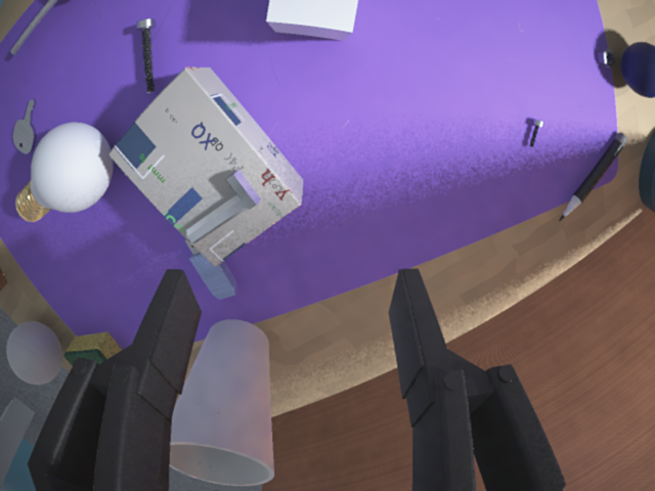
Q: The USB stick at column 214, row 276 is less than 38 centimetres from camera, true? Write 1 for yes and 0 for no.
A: 1
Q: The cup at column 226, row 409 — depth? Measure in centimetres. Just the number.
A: 16.5
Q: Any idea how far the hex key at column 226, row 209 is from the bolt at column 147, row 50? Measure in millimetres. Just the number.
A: 105
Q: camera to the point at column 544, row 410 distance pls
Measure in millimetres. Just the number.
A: 310
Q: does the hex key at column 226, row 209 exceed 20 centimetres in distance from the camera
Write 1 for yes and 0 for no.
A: 0
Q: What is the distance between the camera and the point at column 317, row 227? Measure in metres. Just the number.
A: 0.205
